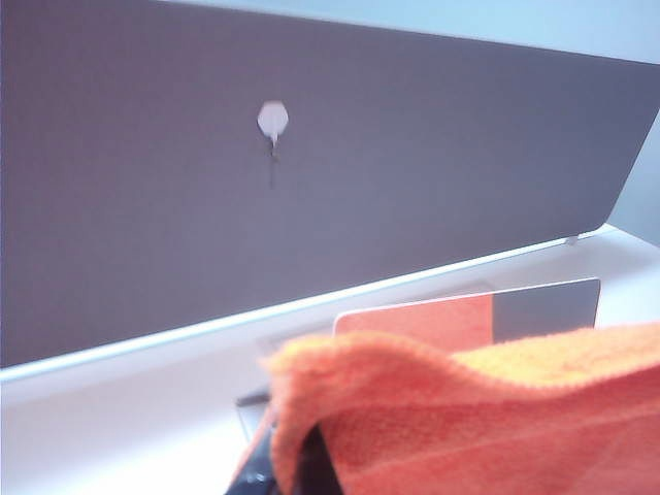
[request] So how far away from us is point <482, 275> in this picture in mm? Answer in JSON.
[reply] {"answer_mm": 767}
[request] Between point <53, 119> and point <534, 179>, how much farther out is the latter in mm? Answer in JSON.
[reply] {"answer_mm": 395}
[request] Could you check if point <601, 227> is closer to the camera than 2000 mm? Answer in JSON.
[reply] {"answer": true}
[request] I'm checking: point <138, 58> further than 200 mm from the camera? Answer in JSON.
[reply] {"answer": true}
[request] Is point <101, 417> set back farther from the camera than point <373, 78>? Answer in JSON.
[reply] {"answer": false}
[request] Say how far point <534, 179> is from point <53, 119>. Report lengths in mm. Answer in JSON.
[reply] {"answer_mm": 653}
